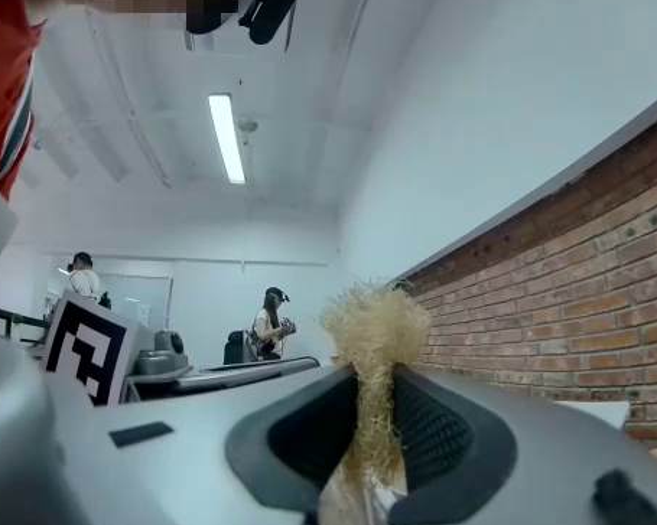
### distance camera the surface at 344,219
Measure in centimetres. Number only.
309

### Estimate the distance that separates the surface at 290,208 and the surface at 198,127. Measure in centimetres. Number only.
173

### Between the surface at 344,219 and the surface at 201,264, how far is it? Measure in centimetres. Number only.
215

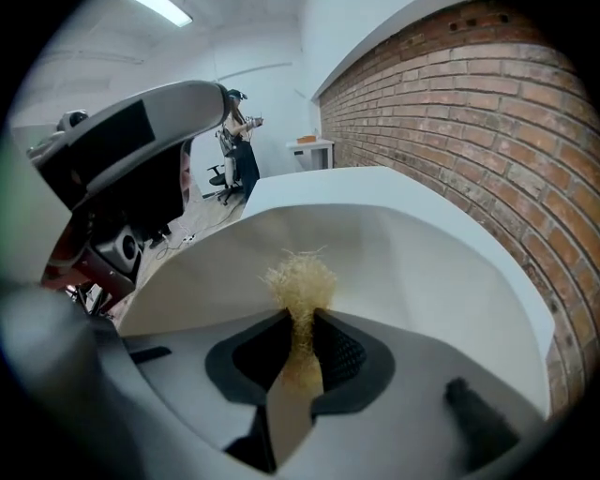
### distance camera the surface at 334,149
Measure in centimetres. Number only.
163

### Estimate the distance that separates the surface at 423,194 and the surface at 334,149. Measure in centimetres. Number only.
164

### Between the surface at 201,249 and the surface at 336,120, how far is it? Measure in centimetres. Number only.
189

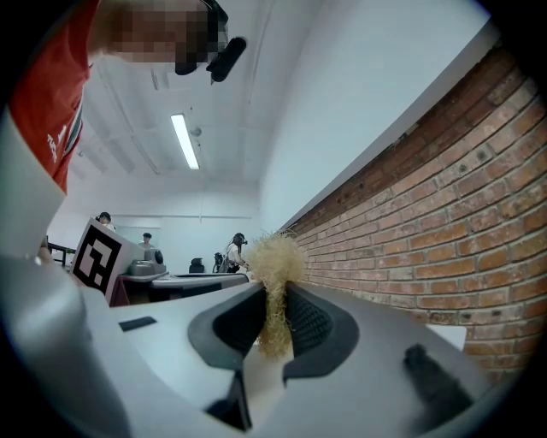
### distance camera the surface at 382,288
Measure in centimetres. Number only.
46

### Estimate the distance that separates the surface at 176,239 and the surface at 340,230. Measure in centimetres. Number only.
320

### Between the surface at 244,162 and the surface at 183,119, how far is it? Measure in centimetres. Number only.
149

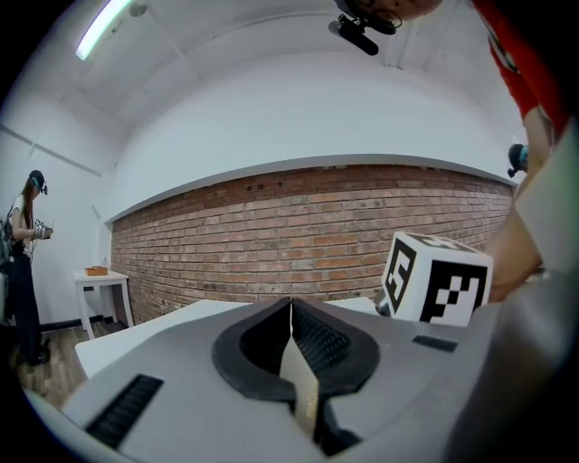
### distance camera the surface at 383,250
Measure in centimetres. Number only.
63

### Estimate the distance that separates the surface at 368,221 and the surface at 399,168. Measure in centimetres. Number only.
43

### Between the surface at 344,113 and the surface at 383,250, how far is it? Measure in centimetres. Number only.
82

